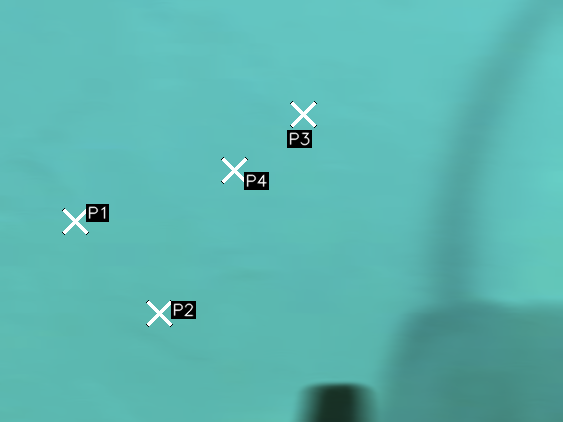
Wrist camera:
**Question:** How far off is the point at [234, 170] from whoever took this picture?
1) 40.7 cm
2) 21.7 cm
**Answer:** 2) 21.7 cm

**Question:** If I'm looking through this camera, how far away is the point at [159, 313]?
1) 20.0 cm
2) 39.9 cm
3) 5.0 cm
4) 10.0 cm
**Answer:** 1) 20.0 cm

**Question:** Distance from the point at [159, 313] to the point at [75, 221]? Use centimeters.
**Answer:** 2.7 cm.

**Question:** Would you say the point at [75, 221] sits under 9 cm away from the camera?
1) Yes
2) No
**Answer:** 2) No

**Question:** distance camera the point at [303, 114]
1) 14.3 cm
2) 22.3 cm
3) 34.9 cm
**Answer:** 2) 22.3 cm

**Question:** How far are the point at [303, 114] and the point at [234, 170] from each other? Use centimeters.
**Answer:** 1.9 cm.

